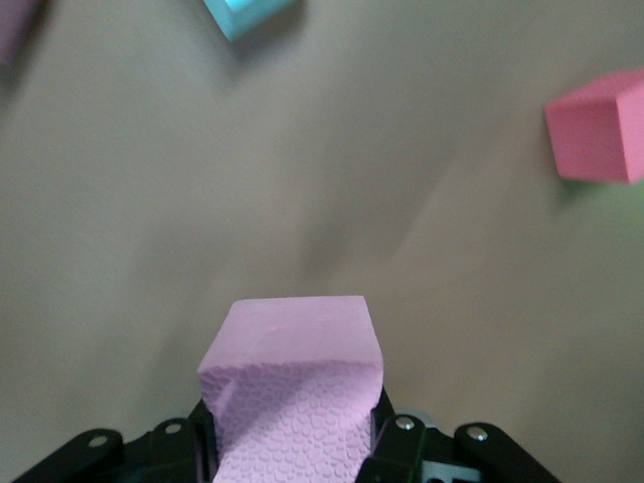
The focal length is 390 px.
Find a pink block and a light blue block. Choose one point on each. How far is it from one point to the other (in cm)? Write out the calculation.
Pink block: pixel (596, 123), depth ≈ 25.6 cm
Light blue block: pixel (235, 15), depth ≈ 19.9 cm
Difference across the image ≈ 22.9 cm
Depth difference = 25.6 - 19.9 = 5.7 cm
Distance = √(difference across the image² + depth difference²) = √(22.9² + 5.7²) = 23.6 cm
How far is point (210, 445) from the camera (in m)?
0.125
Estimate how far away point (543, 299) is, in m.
0.339
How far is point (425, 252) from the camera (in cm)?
30.0
